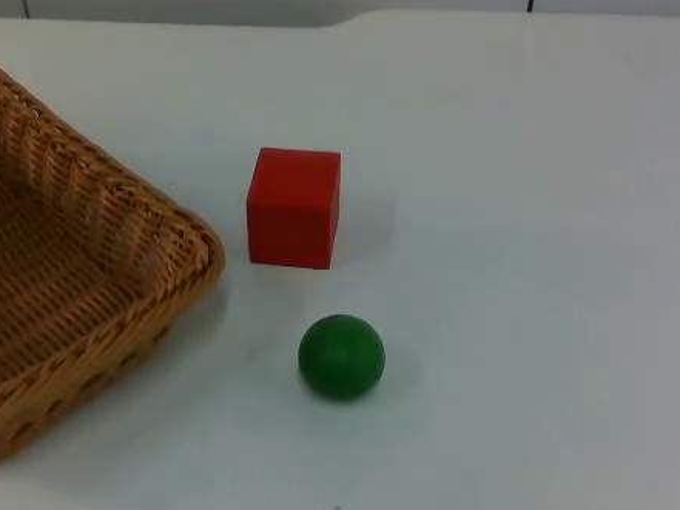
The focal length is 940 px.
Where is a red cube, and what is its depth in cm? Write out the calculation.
Pixel: (292, 205)
Edges: (289, 266), (296, 150)
Size in pixels = sqrt((296 - 289)^2 + (266 - 150)^2) = 116 px
Physical size: about 6.5 cm
Distance from the camera = focal length * physical size / size in pixels = 940 * 6.5 / 116 = 52.7 cm
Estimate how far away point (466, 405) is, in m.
0.47
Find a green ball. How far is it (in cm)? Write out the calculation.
Pixel: (341, 356)
Edges: (298, 358), (384, 358)
Size in pixels = 384 - 298 = 86 px
Physical size: about 4.2 cm
Distance from the camera = focal length * physical size / size in pixels = 940 * 4.2 / 86 = 45.9 cm
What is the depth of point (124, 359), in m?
0.48
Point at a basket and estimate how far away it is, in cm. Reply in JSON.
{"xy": [184, 234], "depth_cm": 48.2}
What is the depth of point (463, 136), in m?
0.62
